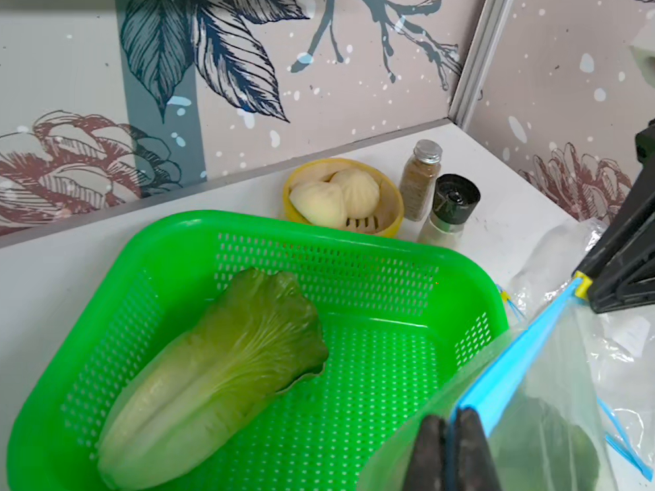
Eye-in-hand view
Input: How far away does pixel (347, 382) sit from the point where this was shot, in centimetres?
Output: About 50.6cm
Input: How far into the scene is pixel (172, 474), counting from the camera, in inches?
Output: About 15.8in
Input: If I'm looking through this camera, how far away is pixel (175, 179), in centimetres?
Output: About 70.9cm
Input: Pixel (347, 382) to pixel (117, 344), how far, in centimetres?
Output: About 21.2cm
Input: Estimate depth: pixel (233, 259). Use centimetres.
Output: About 53.1cm
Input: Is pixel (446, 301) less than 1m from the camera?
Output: Yes
